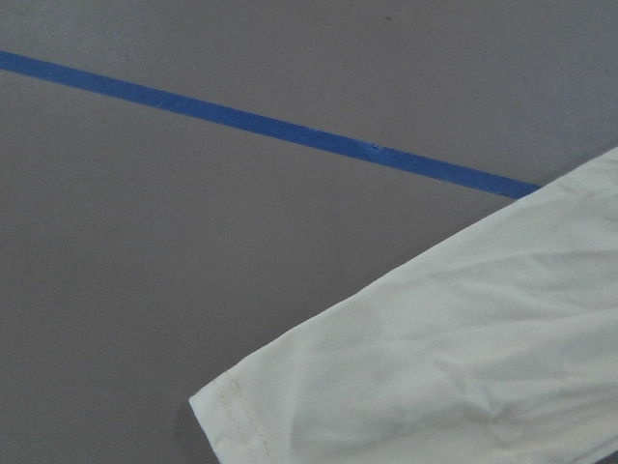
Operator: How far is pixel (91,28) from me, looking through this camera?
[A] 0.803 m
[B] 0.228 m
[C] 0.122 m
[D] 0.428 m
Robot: [B] 0.228 m
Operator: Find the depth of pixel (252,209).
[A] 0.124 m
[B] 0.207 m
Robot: [B] 0.207 m
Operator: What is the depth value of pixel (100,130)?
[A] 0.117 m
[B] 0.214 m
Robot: [B] 0.214 m
